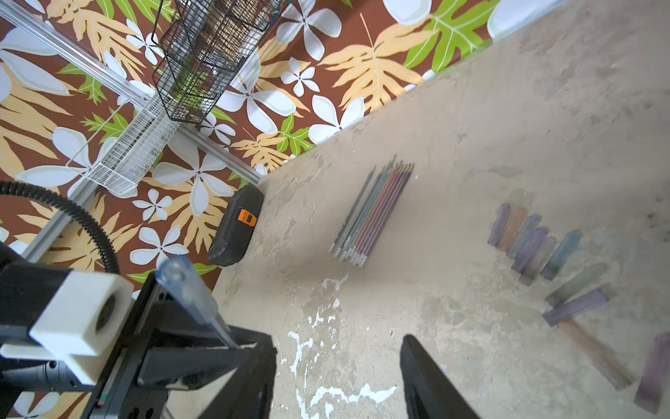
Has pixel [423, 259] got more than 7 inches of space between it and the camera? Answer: yes
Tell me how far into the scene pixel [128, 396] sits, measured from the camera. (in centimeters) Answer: 15.5 centimeters
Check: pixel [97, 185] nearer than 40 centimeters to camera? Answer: no
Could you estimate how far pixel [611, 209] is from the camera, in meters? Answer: 0.219 meters
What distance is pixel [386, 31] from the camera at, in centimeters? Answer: 48.2 centimeters
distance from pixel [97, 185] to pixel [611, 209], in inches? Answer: 39.8 inches
